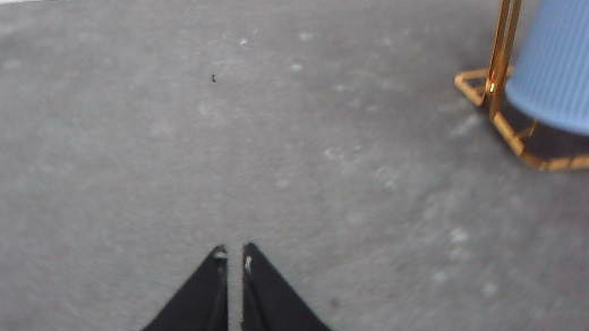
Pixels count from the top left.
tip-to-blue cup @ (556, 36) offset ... 17.4 centimeters right / 2.4 centimeters up / 17.9 centimeters forward
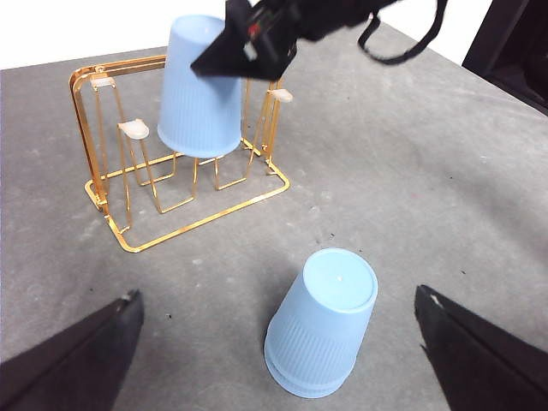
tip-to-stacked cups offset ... 3.0 centimeters right / 10.4 centimeters down / 12.8 centimeters forward
